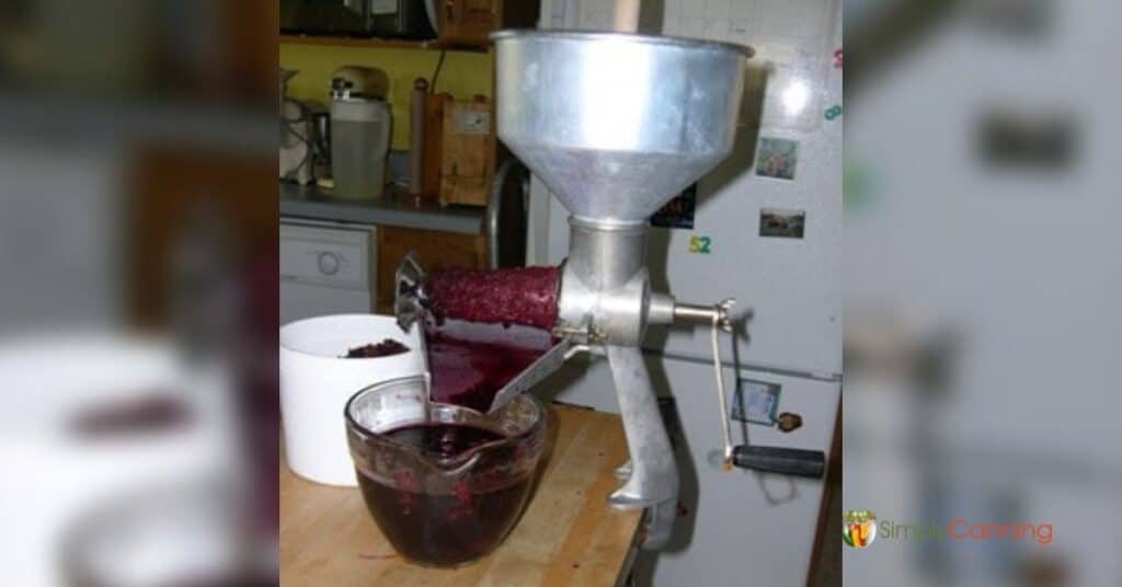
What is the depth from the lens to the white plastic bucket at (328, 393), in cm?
87.5
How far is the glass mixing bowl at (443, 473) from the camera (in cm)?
75.3
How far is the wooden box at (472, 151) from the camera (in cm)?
210.2
